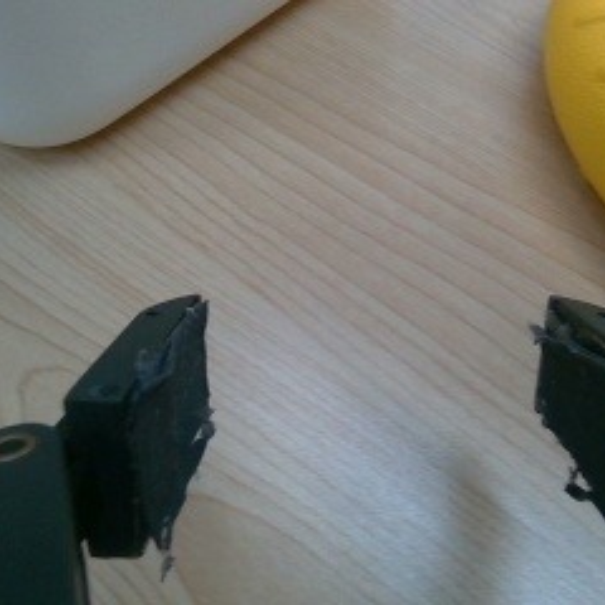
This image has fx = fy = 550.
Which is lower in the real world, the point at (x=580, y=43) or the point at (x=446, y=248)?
point at (x=446, y=248)
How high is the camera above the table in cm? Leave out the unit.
12.7
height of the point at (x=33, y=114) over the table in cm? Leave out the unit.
2.1
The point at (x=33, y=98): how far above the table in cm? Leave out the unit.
2.6
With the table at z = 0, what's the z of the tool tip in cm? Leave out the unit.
3.0
